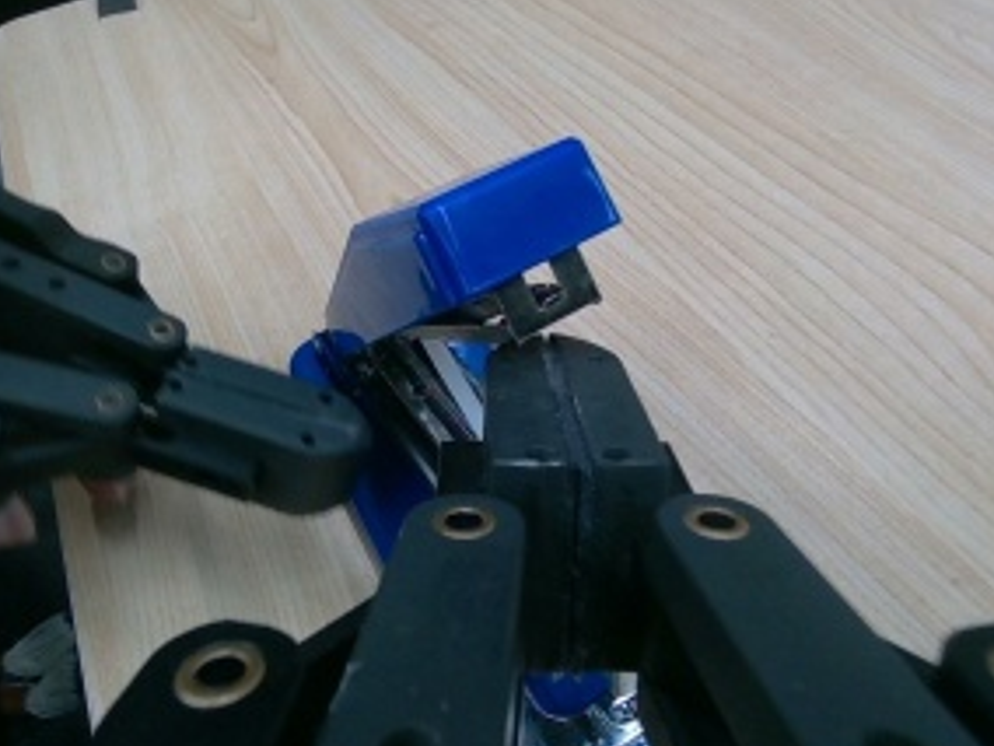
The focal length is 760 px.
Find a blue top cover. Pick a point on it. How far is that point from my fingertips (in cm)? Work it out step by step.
Where the fingertips would meet: pixel (540, 408), depth: about 11.2 cm
Blue top cover: pixel (460, 239), depth: about 9.5 cm
Forward = object depth - fingertip depth = 9.5 - 11.2 = -1.7 cm
Right of the fingertips: about -1.1 cm
Down from the fingertips: about -2.2 cm
Straight-line distance = sqrt(forward^2 + right^2 + down^2) = sqrt((-1.7)^2 + (-1.1)^2 + (-2.2)^2) = 3.0 cm
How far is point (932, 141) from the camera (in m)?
0.256
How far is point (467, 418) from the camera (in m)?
0.163
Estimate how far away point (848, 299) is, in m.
0.213
